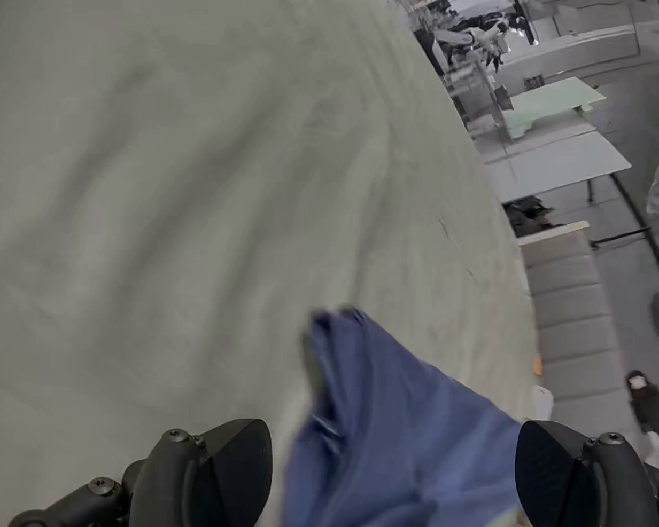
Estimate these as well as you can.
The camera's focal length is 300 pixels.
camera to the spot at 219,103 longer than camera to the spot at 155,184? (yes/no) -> yes
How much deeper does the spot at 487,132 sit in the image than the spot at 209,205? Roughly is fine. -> 3664 millimetres
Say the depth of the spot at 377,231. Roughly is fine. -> 228 millimetres
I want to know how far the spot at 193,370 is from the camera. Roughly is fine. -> 100 millimetres
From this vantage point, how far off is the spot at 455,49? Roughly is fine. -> 3125 millimetres
